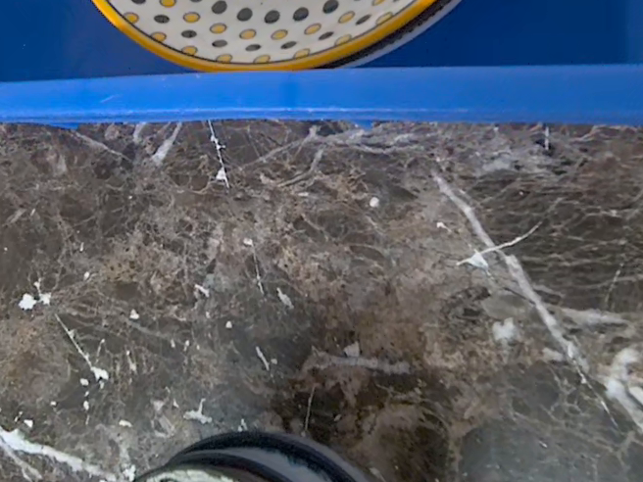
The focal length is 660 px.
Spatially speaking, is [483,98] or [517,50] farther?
[517,50]

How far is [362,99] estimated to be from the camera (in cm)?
17.6

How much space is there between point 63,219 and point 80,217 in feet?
0.039

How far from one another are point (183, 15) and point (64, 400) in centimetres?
19.5

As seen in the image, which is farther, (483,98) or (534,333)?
(534,333)

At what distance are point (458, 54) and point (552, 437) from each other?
140 mm

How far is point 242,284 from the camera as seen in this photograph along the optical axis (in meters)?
0.301

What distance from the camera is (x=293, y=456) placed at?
23.3 centimetres

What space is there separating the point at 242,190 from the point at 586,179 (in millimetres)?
143

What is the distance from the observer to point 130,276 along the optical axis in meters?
0.320

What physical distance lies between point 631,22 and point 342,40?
0.339ft

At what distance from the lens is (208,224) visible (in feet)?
1.001

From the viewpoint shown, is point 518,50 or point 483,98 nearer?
point 483,98

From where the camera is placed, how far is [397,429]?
0.280 m

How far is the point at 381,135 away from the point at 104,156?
0.143 metres

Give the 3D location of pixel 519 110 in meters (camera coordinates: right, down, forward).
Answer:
(0.048, -0.031, 0.163)

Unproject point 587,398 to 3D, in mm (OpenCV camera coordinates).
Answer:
(96, 51, 256)

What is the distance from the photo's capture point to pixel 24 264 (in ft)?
1.125

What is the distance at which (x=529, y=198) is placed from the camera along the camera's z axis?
10.13 inches

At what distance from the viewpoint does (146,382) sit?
0.320 meters

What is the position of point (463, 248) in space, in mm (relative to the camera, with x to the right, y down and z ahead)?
(55, 1, 267)
